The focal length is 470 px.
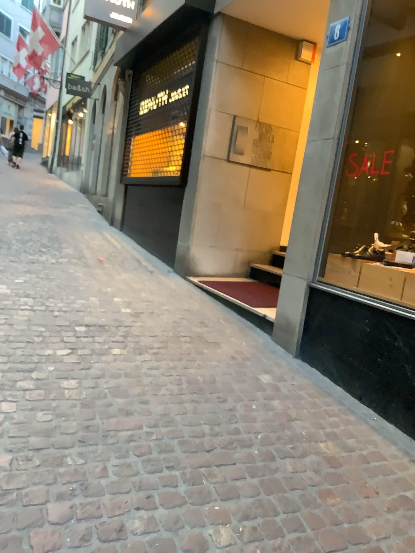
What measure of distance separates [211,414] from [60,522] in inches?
39.4

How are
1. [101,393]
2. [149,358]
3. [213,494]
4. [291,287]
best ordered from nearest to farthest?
[213,494] → [101,393] → [149,358] → [291,287]

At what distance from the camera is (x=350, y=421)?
8.53 ft

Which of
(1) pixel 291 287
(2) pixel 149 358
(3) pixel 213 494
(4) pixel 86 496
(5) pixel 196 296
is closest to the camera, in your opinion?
(4) pixel 86 496

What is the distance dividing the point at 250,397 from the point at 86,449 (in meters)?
1.05

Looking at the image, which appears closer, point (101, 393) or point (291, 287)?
point (101, 393)

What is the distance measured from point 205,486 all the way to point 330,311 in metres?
1.67

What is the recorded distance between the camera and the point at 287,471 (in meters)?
2.06

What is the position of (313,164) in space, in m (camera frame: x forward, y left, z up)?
(3.39, -0.78, 0.78)

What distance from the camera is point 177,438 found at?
85.1 inches

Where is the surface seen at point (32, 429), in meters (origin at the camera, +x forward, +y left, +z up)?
(2.06, 0.77, -0.71)

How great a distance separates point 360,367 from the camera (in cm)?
287

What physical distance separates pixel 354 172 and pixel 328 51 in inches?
36.8

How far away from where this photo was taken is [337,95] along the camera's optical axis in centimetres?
329

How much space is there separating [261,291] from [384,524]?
3128mm

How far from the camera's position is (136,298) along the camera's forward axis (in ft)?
13.9

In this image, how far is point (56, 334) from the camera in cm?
314

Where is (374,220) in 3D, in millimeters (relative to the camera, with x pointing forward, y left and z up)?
(3510, -1262, 378)

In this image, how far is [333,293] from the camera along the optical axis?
3.14 metres

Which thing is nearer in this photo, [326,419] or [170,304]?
[326,419]

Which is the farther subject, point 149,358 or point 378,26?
point 378,26

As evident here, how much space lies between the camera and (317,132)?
3.40m

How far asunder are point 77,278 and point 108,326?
1.23 m
